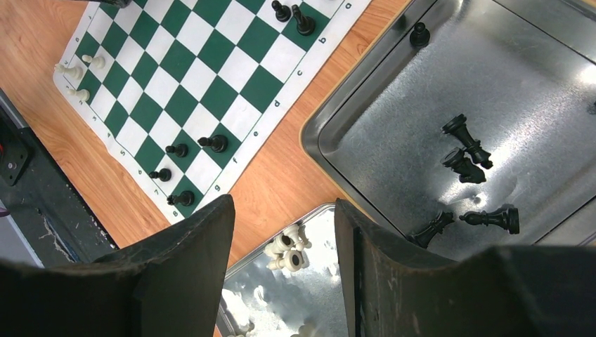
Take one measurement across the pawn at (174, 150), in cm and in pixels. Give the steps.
True span ≈ 2.4 cm
Endpoints: (165, 150), (188, 150)
Span in the image = 188 - 165 = 23 px
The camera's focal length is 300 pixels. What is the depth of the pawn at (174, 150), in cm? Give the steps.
Depth = focal length * true span / span in the image = 300 * 2.4 / 23 = 31.3 cm
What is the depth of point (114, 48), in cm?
38.9
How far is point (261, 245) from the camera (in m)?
0.301
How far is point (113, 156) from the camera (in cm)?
38.2
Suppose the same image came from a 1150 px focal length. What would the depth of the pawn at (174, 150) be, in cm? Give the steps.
Depth = focal length * true span / span in the image = 1150 * 2.4 / 23 = 120.0 cm
